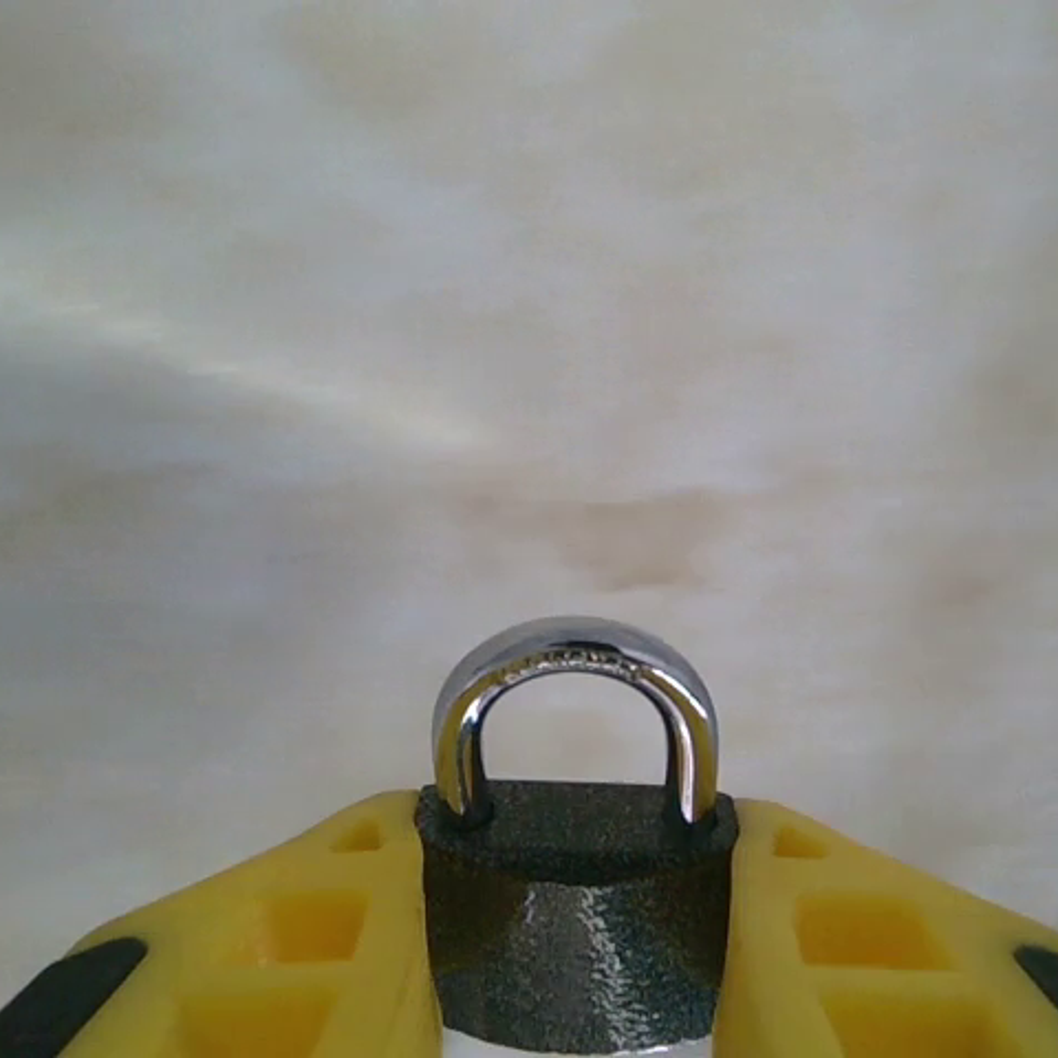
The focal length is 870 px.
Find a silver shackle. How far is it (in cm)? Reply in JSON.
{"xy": [552, 644], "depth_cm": 8.3}
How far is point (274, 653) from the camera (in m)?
0.15
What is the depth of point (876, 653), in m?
0.30
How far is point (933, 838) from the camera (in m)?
0.39
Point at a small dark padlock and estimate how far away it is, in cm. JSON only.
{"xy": [576, 893], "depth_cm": 7.6}
